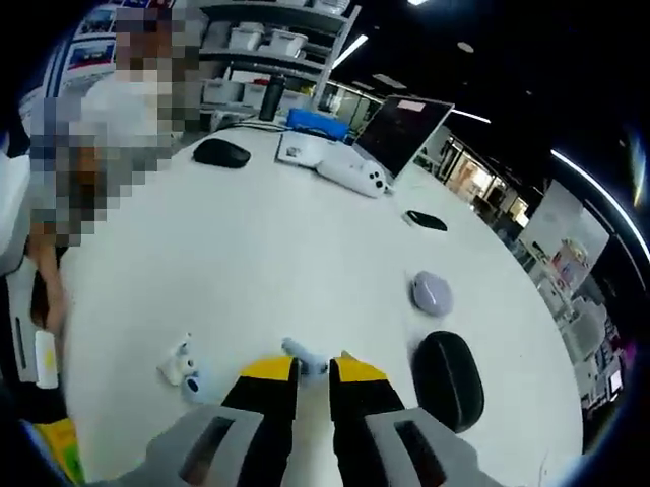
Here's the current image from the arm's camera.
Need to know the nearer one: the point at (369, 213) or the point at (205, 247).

the point at (205, 247)

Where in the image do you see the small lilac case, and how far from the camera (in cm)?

(433, 291), 19.1 cm

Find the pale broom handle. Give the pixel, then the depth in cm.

I don't see the pale broom handle anywhere in the frame.

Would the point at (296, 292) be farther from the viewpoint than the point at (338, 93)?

no

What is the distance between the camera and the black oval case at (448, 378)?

11.4 cm

